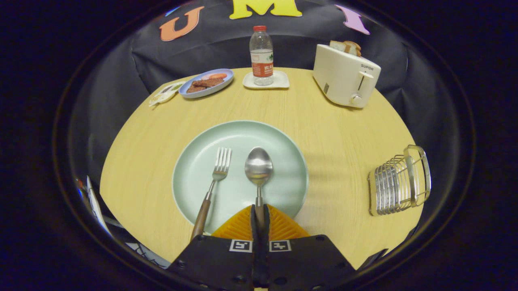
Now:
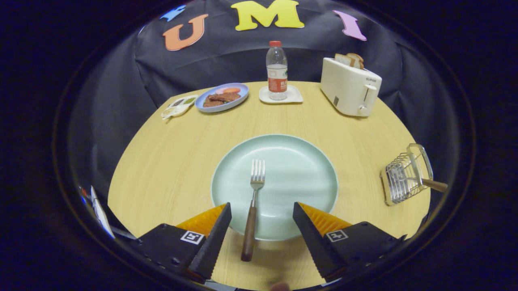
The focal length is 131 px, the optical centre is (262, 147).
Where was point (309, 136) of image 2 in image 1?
[287, 125]
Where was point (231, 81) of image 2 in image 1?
[219, 67]
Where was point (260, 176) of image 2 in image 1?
[224, 167]
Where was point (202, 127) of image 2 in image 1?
[181, 113]
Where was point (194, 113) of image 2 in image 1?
[178, 99]
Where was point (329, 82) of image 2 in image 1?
[321, 69]
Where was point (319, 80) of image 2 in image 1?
[312, 67]
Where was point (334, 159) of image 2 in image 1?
[313, 152]
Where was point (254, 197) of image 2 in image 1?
[211, 188]
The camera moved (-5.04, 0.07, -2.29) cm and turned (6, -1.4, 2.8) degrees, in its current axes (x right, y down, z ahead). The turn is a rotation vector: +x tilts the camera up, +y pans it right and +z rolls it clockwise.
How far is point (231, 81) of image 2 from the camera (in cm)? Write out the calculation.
In image 1: (219, 67)
Lens distortion: too large to triangulate
Depth by eye ~ 61.6 cm
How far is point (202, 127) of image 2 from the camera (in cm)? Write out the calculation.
In image 1: (181, 113)
Lens distortion: too large to triangulate
Depth by eye ~ 34.0 cm
